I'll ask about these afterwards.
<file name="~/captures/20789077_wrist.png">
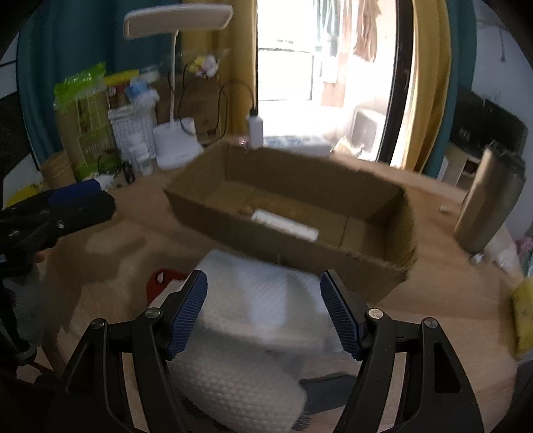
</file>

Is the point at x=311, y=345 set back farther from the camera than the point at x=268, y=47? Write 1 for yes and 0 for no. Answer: 0
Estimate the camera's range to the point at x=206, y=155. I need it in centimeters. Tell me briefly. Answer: Maybe 26.5 centimeters.
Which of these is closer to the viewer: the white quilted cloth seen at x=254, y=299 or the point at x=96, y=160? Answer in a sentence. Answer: The closer one is the white quilted cloth seen at x=254, y=299.
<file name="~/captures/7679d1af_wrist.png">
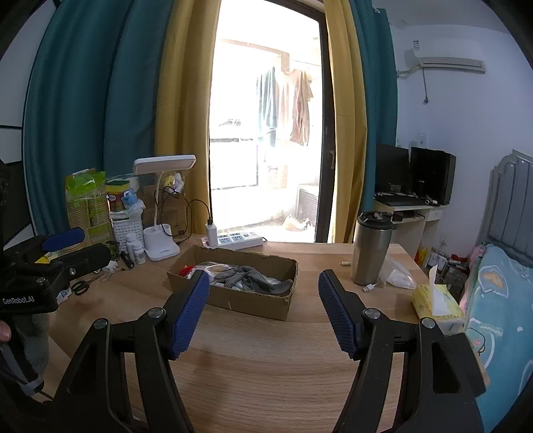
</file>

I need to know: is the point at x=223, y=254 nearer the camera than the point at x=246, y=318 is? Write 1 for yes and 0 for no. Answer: 0
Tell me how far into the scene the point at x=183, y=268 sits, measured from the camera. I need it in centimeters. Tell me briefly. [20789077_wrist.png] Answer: Close to 20.8 centimeters.
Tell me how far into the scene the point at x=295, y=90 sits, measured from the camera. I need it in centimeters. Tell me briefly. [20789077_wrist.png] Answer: Around 146.1 centimeters.
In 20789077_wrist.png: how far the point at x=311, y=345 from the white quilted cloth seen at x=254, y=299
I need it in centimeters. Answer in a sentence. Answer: It's about 5.1 centimeters.
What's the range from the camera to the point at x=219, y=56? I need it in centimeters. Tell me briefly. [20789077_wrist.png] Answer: Somewhere near 38.1 centimeters.
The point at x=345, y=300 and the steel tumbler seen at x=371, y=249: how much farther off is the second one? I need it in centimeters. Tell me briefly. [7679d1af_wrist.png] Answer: Approximately 30.7 centimeters.
